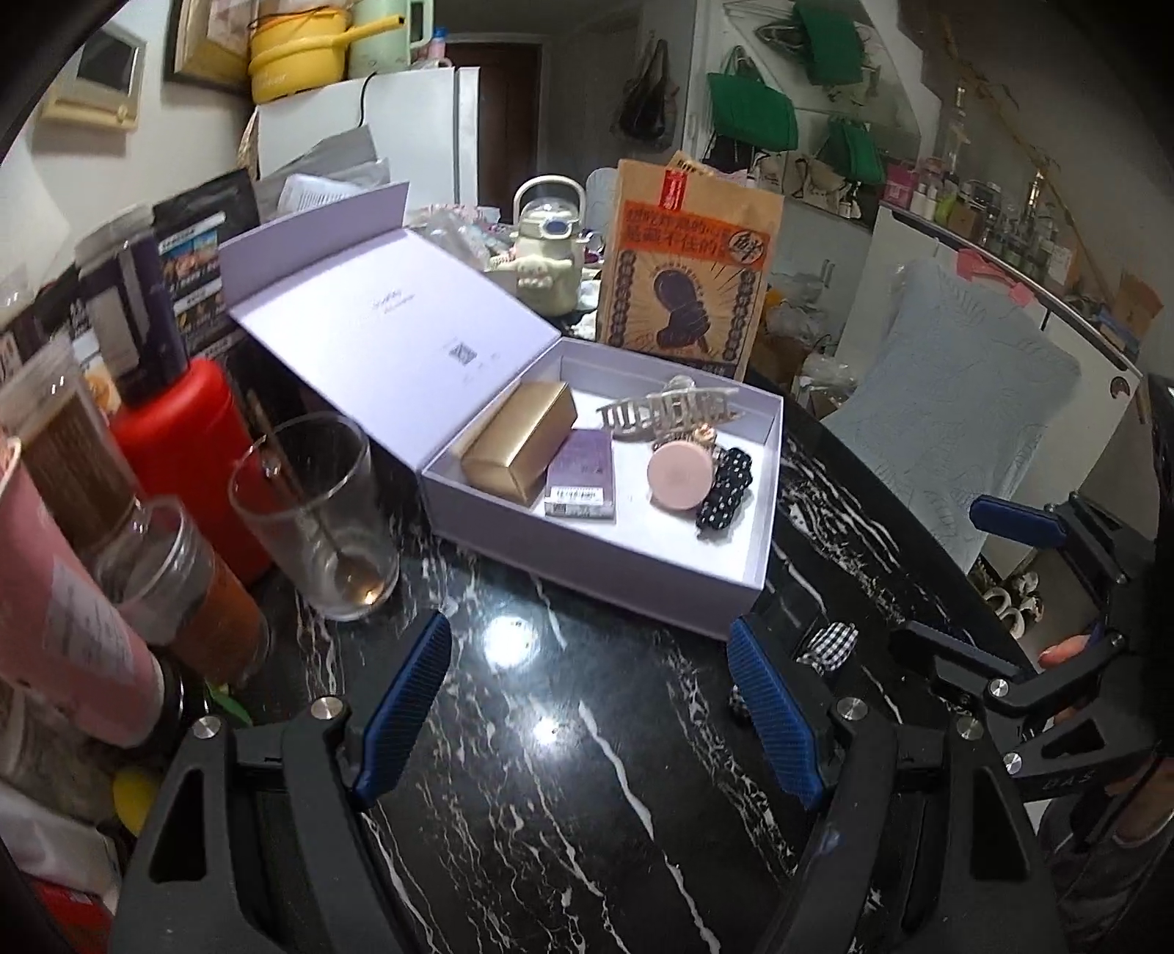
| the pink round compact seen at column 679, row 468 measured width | 5 cm. |
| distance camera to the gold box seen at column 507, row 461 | 30 cm. |
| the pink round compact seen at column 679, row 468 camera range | 32 cm. |
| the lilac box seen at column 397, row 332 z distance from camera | 32 cm. |
